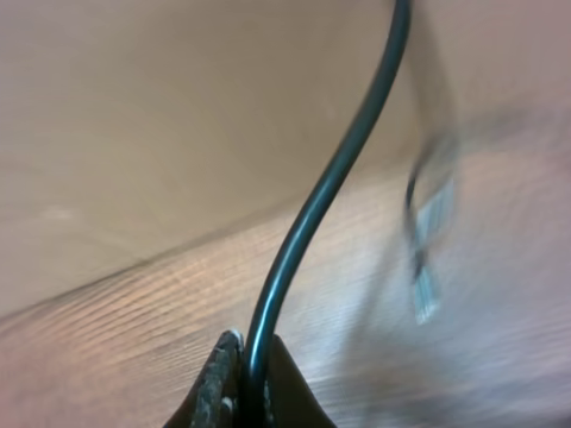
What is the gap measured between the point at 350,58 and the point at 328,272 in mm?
165

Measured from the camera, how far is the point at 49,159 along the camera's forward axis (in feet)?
0.678

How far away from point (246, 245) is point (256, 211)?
3.1cm

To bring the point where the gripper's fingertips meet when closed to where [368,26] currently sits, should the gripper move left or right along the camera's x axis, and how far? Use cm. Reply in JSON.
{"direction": "right", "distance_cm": 4.7}

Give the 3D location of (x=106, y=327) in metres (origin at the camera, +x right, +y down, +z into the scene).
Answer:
(-0.165, 0.104, 0.343)

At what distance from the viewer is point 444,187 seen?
0.311 meters

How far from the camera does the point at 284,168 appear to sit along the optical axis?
286 millimetres

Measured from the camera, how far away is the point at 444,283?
286mm

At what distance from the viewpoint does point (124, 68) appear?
0.171m

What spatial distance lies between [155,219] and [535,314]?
0.909ft

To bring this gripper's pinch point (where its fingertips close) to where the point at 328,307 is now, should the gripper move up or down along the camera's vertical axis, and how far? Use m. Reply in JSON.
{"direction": "down", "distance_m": 0.037}

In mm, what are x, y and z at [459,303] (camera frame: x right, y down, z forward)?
(122, 63, 279)

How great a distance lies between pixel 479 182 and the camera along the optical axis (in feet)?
1.001

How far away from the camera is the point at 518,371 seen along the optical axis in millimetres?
257

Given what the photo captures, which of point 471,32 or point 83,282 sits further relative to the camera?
point 83,282

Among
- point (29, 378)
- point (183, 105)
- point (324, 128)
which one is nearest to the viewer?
point (183, 105)

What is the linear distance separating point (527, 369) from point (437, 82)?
0.192 meters

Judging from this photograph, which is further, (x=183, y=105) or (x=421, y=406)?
(x=421, y=406)

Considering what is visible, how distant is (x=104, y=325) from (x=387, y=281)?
0.831 ft

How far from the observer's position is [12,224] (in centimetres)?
24.8

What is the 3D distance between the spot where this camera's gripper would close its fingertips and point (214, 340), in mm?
235

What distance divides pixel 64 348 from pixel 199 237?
0.166 metres

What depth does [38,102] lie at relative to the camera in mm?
173

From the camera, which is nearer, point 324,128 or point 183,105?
point 183,105

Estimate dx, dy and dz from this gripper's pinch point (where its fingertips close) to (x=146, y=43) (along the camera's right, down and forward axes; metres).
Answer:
(-0.054, -0.109, 0.069)

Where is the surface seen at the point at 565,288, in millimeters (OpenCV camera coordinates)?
(185, 49, 267)

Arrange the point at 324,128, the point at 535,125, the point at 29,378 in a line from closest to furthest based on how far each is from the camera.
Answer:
the point at 324,128, the point at 535,125, the point at 29,378
